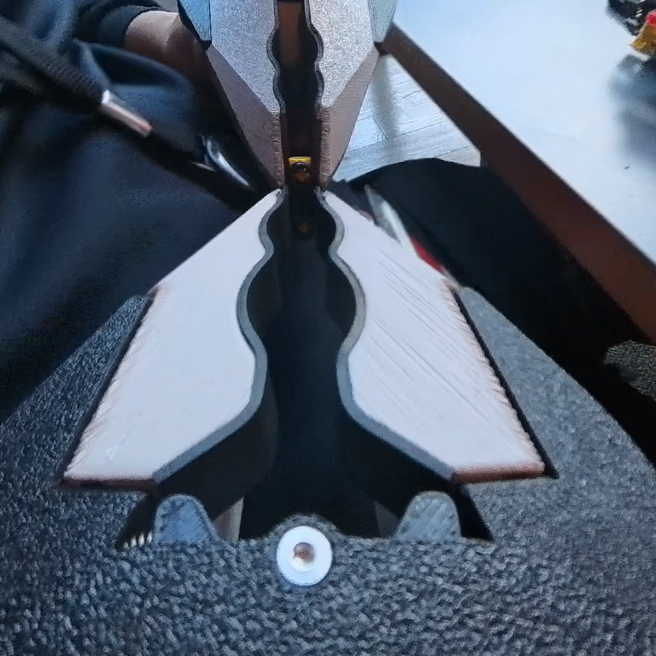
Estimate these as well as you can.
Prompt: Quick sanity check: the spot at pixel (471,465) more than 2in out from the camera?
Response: yep

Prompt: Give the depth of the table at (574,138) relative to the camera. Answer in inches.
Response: 8.3in

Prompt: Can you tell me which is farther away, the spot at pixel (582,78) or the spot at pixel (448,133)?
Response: the spot at pixel (448,133)

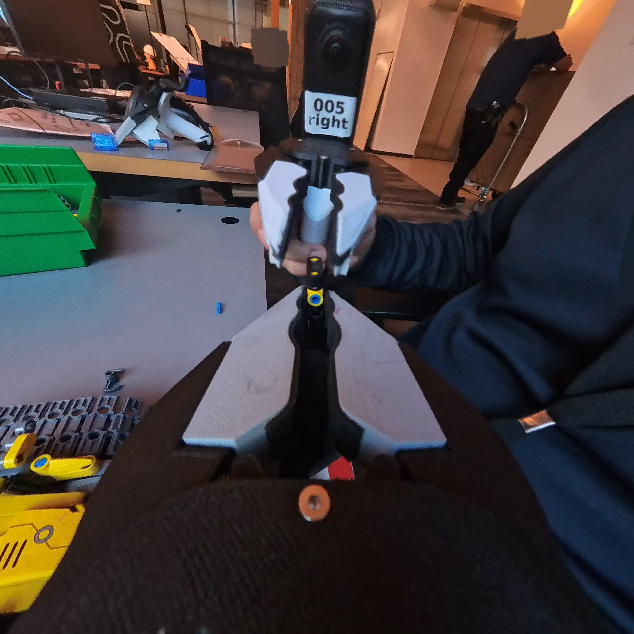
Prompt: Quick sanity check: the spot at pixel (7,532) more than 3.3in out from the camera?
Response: yep

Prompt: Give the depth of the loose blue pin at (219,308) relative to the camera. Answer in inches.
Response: 12.5in

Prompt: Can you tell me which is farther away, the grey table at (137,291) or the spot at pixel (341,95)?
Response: the grey table at (137,291)

